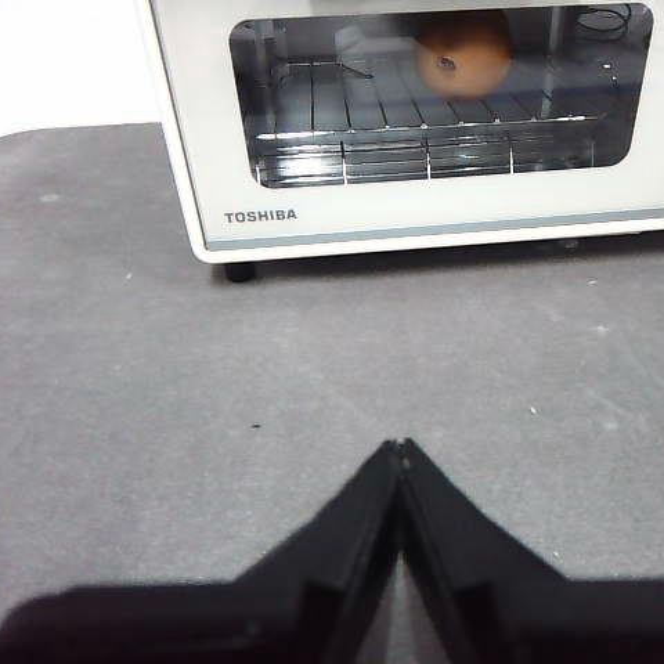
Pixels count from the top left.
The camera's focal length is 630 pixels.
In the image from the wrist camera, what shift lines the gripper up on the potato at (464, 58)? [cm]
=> Move 3.5 centimetres to the right and 9.1 centimetres up.
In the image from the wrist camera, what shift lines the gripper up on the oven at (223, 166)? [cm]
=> Move 9.8 centimetres to the left and 3.5 centimetres up.
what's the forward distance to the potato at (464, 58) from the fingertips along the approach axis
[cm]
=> Approx. 26.8 centimetres.
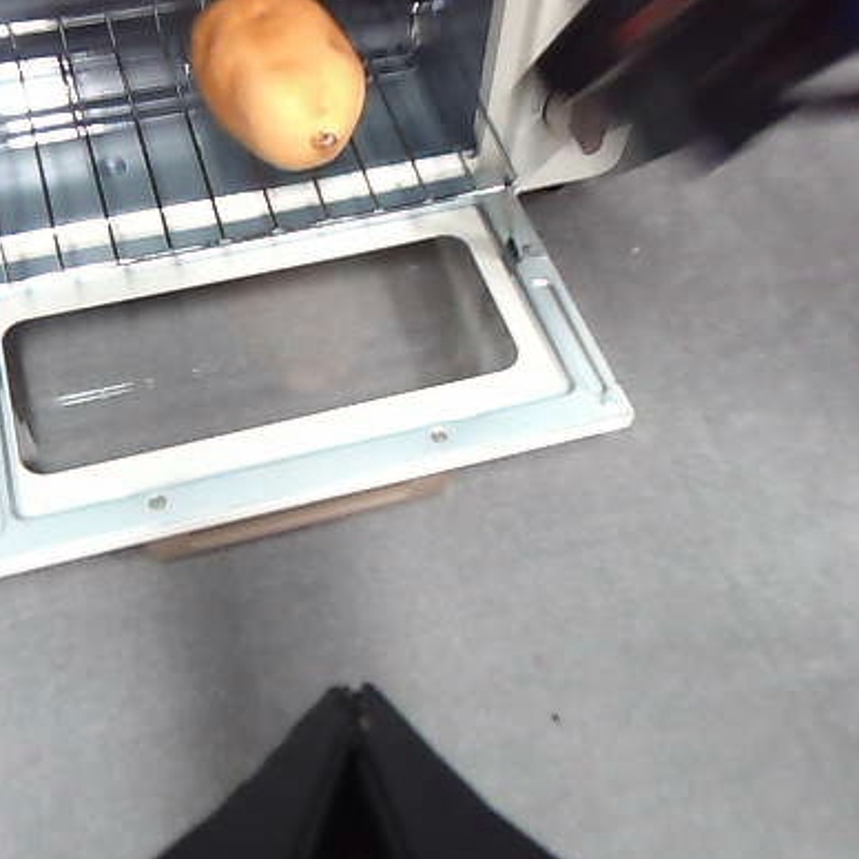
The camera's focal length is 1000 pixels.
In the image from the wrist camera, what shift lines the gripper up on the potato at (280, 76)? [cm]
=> Move 3.0 centimetres to the left and 9.4 centimetres up.
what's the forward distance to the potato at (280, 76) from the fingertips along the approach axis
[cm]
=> Approx. 34.0 centimetres.
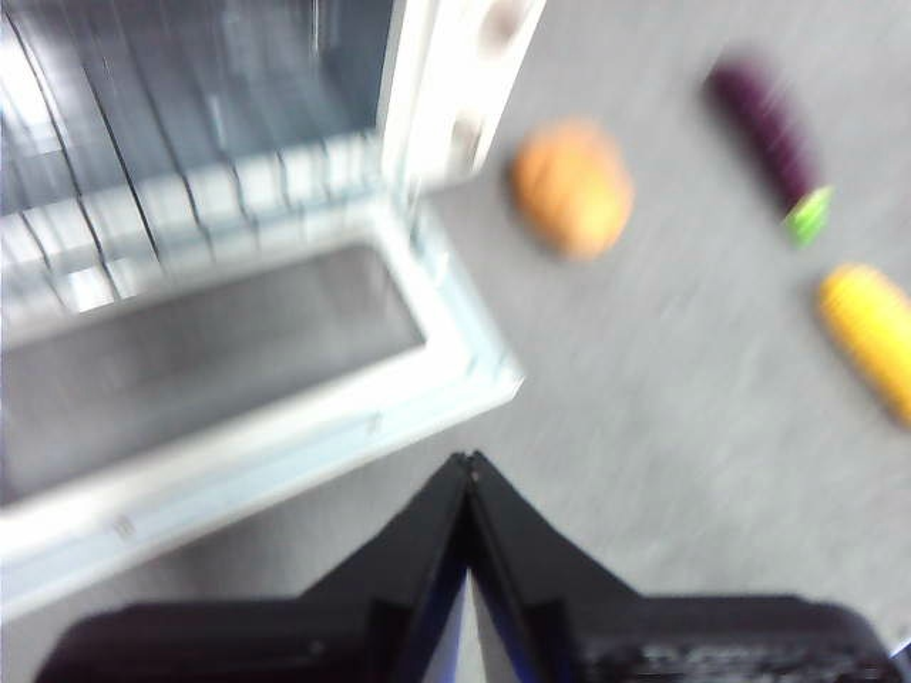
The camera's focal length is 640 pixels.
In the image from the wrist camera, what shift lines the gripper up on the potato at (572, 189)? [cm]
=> Move 6.8 centimetres to the right and 1.7 centimetres up.
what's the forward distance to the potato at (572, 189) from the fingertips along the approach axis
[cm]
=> Approx. 32.3 centimetres.
